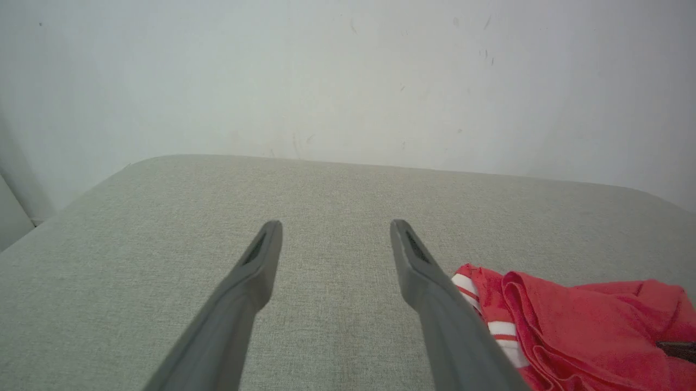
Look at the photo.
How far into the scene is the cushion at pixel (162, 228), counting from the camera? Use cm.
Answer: 29.8 centimeters
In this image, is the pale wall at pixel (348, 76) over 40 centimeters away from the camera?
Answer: Yes
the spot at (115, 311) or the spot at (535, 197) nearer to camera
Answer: The spot at (115, 311)
